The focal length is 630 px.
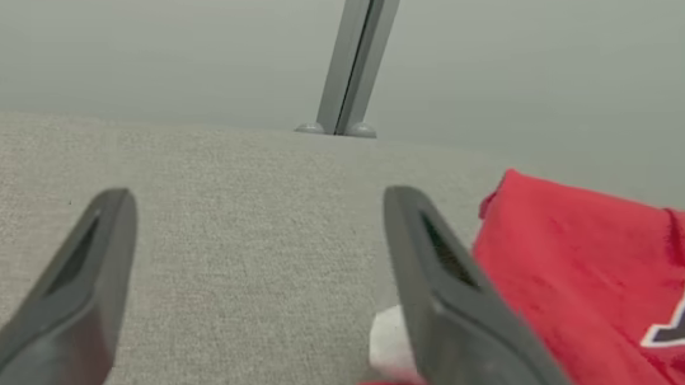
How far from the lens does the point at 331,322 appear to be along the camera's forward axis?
0.27m

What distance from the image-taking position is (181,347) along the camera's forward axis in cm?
23.9

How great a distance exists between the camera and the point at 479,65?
771 millimetres

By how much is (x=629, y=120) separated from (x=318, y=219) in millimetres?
680

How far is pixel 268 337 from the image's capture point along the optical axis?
0.834ft

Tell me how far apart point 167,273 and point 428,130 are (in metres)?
0.58

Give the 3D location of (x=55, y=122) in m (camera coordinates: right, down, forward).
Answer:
(-0.178, -0.042, 0.373)

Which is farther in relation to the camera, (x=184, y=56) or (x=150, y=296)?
(x=184, y=56)

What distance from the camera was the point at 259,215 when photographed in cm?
32.7

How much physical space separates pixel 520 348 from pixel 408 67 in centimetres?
69.7

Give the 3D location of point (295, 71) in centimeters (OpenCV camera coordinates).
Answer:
(-5.2, -13.4, 69.6)

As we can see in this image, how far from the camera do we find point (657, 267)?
0.20m

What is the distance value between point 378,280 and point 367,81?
1.547 feet

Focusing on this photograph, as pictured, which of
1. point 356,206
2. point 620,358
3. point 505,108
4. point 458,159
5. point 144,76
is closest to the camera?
point 620,358

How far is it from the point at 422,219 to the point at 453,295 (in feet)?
0.06

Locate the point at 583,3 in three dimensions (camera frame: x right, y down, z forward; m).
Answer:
(0.285, -0.224, 0.757)

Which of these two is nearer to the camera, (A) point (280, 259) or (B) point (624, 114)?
(A) point (280, 259)

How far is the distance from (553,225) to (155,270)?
0.534 feet

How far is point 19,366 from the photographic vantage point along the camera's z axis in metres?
0.07

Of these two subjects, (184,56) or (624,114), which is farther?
(624,114)

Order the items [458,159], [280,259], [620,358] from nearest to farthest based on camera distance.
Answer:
[620,358]
[280,259]
[458,159]

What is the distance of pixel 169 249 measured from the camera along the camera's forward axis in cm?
28.5

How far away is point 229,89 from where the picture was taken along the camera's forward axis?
0.68m
